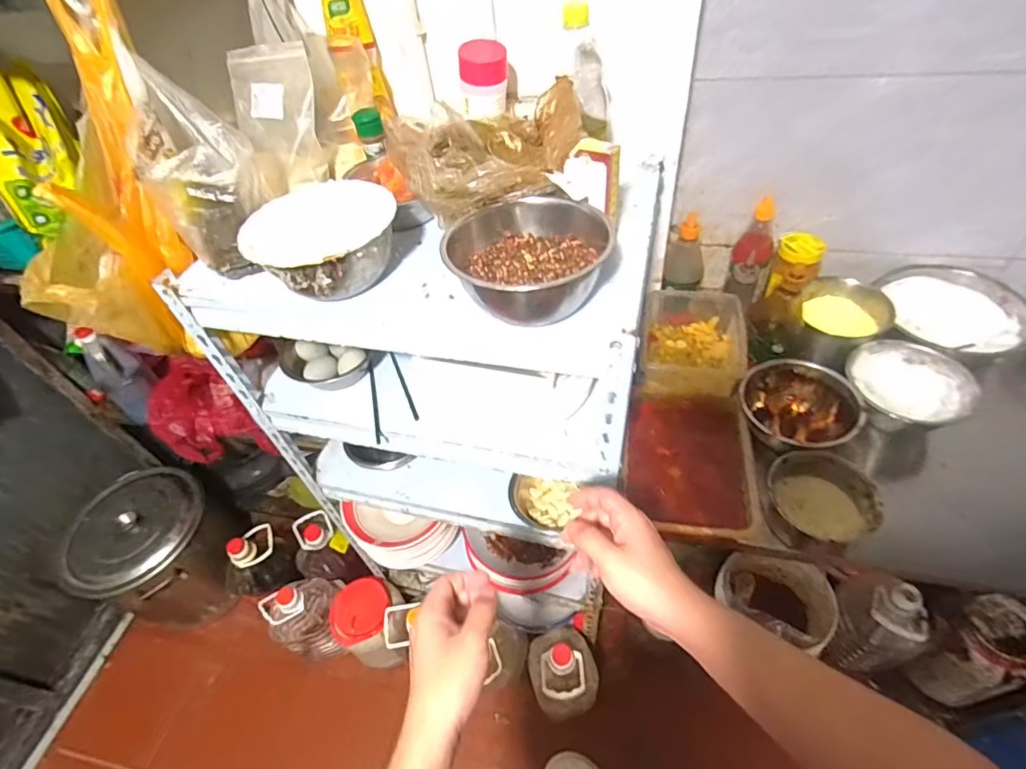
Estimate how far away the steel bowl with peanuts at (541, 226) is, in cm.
52.0
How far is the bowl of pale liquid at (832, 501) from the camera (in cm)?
69.7
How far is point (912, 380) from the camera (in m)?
0.77
